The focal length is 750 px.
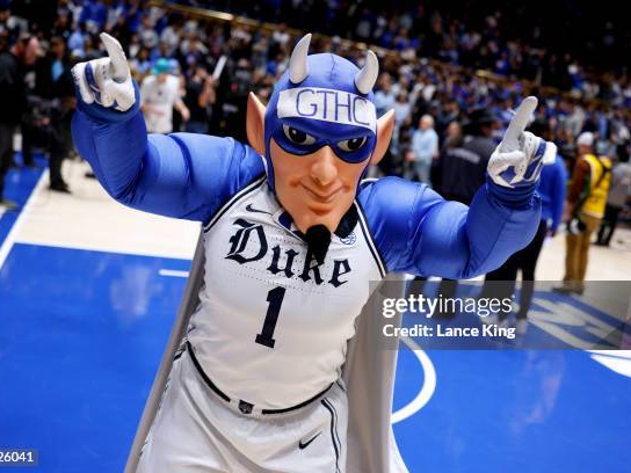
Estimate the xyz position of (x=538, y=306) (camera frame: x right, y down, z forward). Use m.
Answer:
(2.28, 0.72, 7.67)

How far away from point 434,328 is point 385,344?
119cm

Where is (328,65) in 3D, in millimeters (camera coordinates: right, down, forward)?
(44, -569, 2487)

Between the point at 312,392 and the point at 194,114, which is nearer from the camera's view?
the point at 312,392

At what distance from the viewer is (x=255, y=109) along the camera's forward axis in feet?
8.37

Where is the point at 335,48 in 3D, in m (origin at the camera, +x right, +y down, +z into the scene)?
(0.48, -4.50, 17.87)

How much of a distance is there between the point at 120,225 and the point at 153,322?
10.3 feet

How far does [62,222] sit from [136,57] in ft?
19.6

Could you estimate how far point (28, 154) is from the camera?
1134 centimetres

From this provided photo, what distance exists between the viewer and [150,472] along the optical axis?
2360 mm

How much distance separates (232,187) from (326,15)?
58.9ft

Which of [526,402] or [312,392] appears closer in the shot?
[312,392]

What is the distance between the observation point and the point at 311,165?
2371 mm

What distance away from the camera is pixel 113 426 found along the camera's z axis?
169 inches

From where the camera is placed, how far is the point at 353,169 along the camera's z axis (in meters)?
2.43

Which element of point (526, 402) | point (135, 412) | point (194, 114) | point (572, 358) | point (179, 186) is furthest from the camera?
point (194, 114)

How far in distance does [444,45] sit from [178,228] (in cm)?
1479

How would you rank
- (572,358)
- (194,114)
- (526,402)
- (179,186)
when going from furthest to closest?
1. (194,114)
2. (572,358)
3. (526,402)
4. (179,186)

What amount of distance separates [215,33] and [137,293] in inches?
443

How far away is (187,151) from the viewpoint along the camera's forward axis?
2.50 metres

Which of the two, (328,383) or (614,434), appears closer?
(328,383)

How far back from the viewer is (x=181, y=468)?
2309mm

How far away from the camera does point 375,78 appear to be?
93.9 inches
